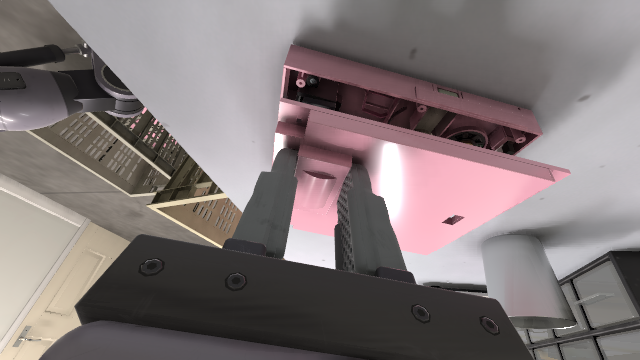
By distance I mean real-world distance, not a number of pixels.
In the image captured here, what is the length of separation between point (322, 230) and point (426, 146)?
123 millimetres

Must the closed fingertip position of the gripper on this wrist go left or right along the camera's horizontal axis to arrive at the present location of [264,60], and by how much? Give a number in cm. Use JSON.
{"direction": "left", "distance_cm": 3.5}

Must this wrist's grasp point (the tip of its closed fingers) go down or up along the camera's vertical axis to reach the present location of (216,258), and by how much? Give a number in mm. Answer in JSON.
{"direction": "down", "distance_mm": 20}

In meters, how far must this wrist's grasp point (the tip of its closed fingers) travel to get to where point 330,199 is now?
0.022

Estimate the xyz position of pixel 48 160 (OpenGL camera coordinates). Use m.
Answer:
(-1.836, 0.132, -1.796)

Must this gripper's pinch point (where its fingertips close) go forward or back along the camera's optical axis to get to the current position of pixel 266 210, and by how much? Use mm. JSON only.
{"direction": "back", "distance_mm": 59}

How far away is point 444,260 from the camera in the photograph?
409mm

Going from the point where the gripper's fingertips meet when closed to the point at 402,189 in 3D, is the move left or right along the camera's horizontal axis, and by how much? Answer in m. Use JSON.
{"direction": "right", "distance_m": 0.052}

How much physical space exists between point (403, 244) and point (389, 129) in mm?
132

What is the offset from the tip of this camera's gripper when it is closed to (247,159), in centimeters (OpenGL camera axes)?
(-7.0, 1.9, -10.6)

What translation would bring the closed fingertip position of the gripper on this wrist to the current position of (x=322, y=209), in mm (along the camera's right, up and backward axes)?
(2, -22, -27)

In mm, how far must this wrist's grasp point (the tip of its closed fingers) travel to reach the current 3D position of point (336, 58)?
73

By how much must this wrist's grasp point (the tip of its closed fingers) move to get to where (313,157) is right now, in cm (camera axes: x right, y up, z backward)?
(-0.3, 1.0, 1.6)

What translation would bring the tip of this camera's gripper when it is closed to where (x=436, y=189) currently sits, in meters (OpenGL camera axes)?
(0.071, -0.007, -0.006)

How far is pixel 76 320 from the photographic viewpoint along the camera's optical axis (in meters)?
2.524

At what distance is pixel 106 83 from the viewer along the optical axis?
0.623m

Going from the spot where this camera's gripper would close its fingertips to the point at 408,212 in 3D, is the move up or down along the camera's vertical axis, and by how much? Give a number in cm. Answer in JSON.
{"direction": "down", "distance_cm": 2.4}

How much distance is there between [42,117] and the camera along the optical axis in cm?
55.2

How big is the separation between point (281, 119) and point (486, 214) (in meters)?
0.146

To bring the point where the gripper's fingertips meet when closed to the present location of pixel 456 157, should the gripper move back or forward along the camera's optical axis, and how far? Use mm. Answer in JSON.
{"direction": "back", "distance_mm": 18}
